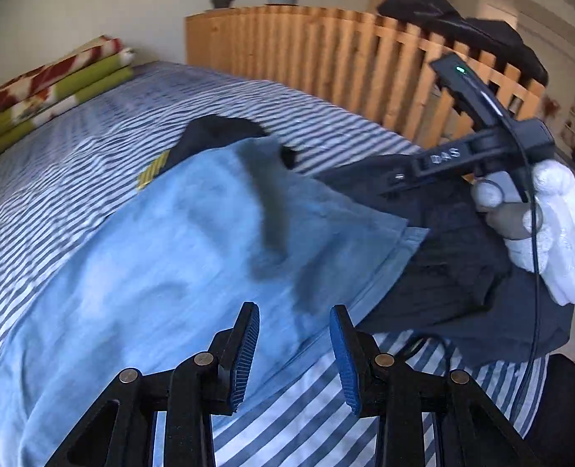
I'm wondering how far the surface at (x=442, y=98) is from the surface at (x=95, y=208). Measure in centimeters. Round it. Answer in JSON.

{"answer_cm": 67}

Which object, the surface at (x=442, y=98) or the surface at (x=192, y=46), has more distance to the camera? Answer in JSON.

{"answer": "surface at (x=192, y=46)"}

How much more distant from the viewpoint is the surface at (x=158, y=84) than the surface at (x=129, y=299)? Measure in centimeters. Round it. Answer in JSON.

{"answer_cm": 58}

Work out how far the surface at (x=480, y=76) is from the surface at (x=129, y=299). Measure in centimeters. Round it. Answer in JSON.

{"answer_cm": 64}

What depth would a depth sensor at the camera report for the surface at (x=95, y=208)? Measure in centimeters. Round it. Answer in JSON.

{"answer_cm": 34}

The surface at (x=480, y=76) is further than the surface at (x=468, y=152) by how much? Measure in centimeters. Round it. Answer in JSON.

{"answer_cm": 16}

